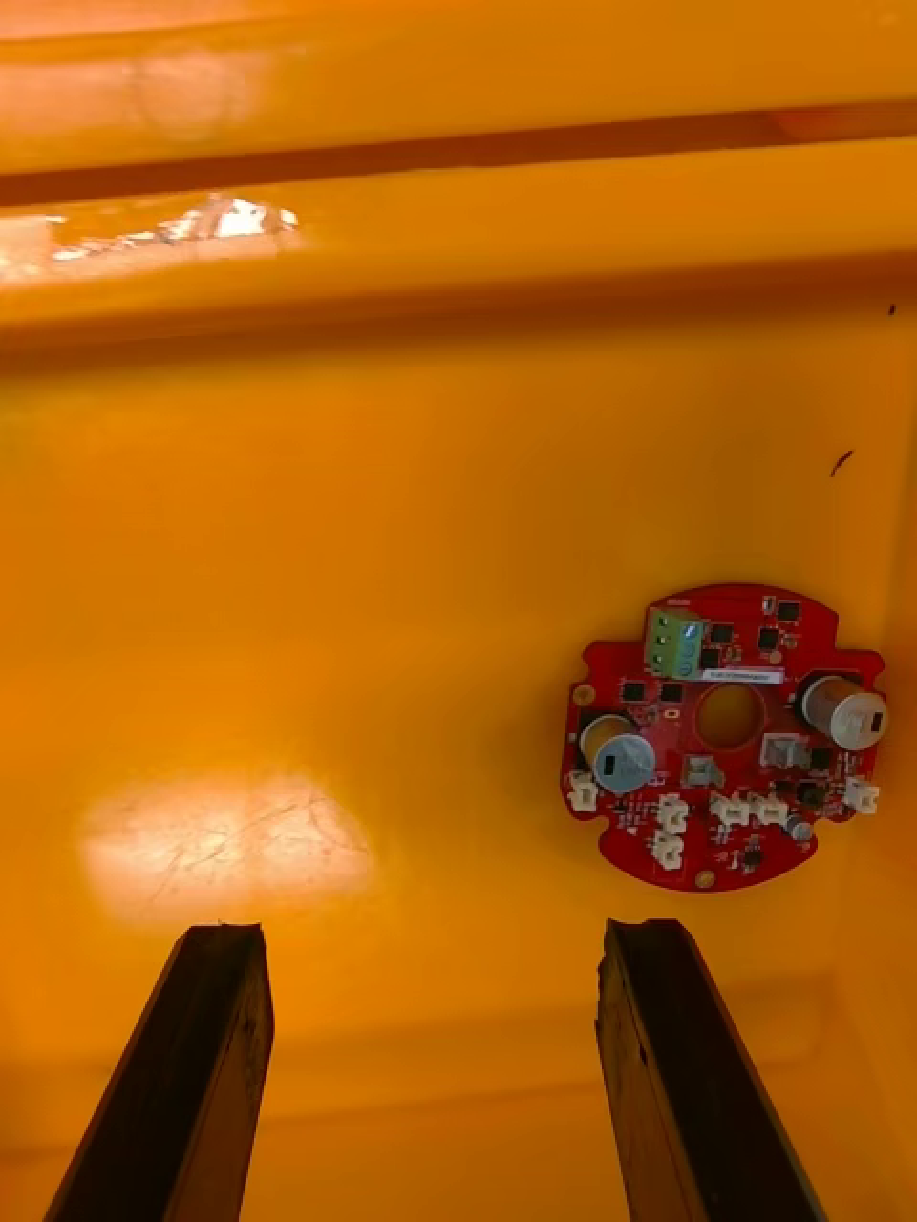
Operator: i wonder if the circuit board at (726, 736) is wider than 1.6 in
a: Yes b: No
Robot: a
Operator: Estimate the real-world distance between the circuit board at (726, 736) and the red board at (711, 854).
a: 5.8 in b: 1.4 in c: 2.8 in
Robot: b
